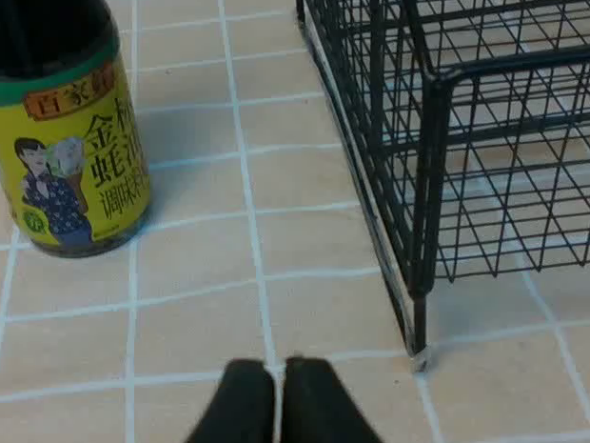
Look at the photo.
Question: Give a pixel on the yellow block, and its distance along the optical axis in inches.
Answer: Not found

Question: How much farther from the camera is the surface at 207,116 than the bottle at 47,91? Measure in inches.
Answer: 5.0 in

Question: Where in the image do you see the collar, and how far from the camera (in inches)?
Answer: No collar in this image

